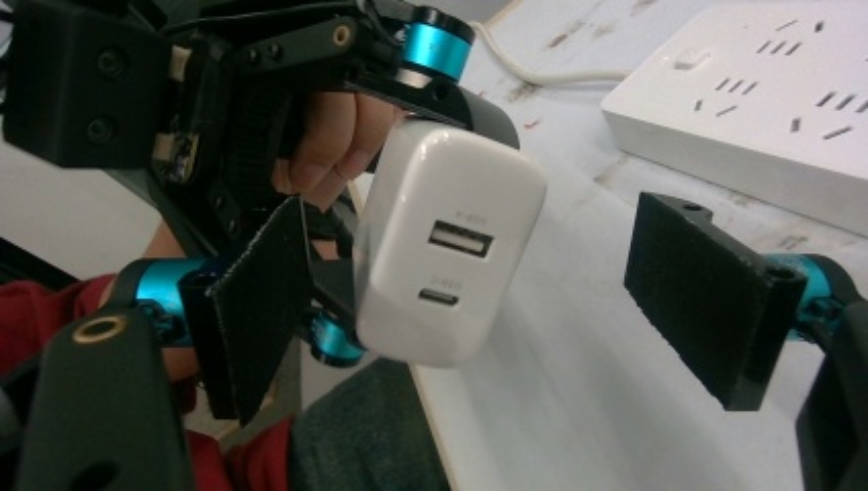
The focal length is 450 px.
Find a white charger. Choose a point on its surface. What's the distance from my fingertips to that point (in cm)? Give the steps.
Where the fingertips would meet: pixel (468, 271), depth ≈ 11.2 cm
White charger: pixel (439, 303), depth ≈ 11.0 cm
Forward = object depth - fingertip depth = 11.0 - 11.2 = -0.2 cm
Right of the fingertips ≈ -0.7 cm
Down from the fingertips ≈ 0.8 cm
Total distance = √(forward² + right² + down²) = √((-0.2)² + (-0.7)² + 0.8²) = 1.1 cm
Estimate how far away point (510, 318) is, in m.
0.225
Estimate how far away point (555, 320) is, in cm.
20.9
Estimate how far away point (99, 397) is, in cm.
5.4
